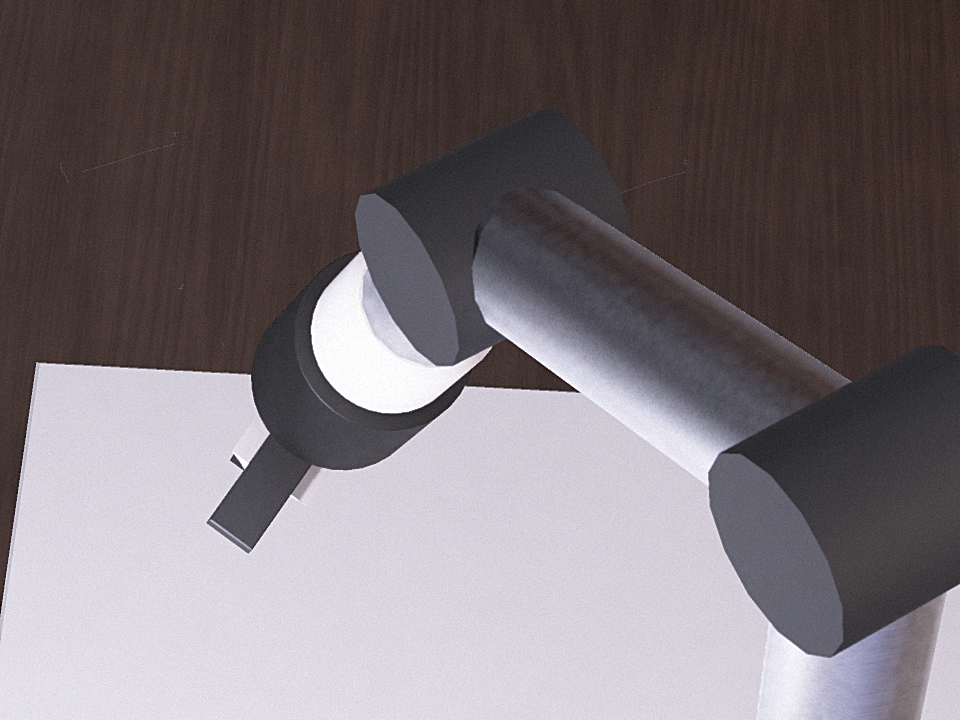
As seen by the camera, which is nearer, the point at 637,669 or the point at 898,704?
the point at 898,704

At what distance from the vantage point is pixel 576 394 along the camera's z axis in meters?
1.673

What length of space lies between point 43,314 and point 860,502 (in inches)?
72.32

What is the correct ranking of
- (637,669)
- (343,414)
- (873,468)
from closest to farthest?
(873,468), (343,414), (637,669)

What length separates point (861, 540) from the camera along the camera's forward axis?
83.3 cm

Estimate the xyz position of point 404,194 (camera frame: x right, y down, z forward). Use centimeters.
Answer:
(-2.1, -4.7, 100.6)

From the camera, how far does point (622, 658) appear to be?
1.591m

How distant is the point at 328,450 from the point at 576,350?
23.5 centimetres

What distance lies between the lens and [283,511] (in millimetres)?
1630

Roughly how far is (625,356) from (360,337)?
0.583ft

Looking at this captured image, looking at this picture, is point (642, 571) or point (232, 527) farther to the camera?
point (642, 571)

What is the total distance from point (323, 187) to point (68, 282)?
0.209 meters

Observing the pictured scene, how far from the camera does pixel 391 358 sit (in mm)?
1088

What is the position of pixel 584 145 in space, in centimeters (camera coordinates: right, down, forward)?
(3.0, -6.1, 101.6)

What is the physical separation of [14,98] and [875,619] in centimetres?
196.6

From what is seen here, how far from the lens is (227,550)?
1617 mm

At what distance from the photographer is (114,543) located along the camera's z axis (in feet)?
5.306

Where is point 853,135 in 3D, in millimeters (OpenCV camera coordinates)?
(288, -173, 2745)

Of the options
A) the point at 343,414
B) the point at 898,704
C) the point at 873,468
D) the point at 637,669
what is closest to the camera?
the point at 873,468

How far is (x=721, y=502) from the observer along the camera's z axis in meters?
0.869

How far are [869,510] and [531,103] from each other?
6.342ft

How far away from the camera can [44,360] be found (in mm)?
2600
